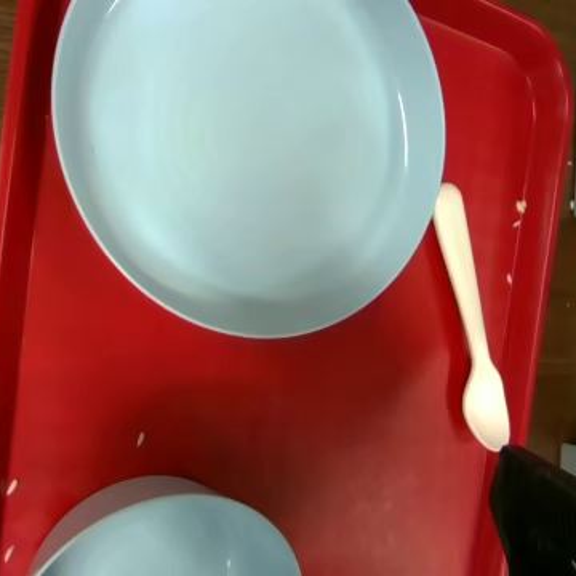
Projected onto the approach axis, the distance from the fingertips to the red tray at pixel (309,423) comes to fourteen centimetres.
The left/right displacement of the red tray relative to the tool tip is three centimetres to the right.
For pointing at the light blue bowl at pixel (248,109), the required shift in the wrist image is up.
Measured along the approach axis, the fingertips are short of the light blue bowl at pixel (248,109) by eighteen centimetres.
Laterally, the white plastic spoon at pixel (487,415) lies away from the gripper tips by fourteen centimetres to the right.
Along the camera's viewing axis, the white plastic spoon is thirty centimetres out.
